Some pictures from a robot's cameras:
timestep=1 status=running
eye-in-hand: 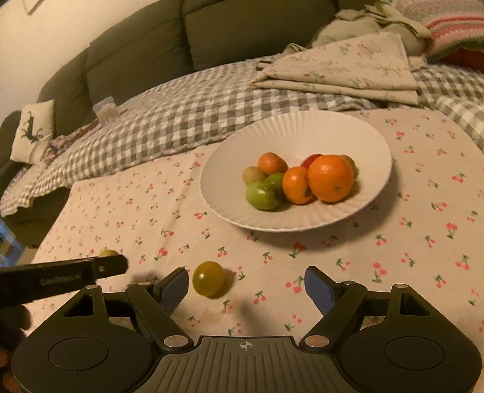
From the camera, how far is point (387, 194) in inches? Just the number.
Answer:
8.7
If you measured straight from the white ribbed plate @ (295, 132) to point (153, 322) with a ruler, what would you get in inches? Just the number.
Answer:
11.9
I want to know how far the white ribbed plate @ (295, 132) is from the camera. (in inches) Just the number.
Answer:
12.5
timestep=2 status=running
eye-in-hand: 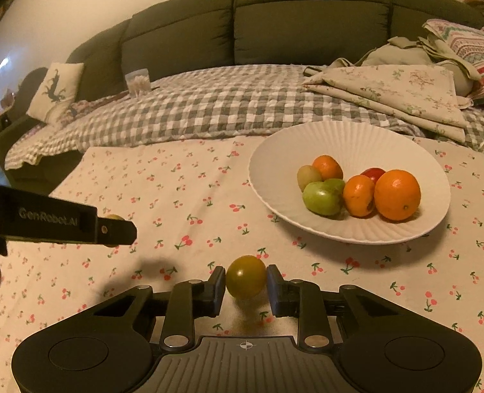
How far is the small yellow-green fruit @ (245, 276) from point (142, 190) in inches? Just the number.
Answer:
9.8
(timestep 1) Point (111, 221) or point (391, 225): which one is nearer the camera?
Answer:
point (391, 225)
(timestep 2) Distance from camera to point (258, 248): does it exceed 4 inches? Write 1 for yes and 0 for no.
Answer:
1
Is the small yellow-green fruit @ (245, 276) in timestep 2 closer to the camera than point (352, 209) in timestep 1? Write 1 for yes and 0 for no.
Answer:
1
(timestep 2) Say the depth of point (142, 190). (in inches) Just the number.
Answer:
12.8
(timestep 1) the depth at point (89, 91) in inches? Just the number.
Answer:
38.0
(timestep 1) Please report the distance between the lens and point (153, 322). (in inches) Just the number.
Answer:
2.5
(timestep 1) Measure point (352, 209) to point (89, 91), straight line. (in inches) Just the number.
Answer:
51.1
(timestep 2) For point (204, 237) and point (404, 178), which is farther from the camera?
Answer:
point (204, 237)
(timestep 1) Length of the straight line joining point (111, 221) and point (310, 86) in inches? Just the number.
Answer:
15.8
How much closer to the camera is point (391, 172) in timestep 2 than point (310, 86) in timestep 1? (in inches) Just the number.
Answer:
7.8
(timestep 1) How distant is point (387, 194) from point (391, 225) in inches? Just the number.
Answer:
1.6
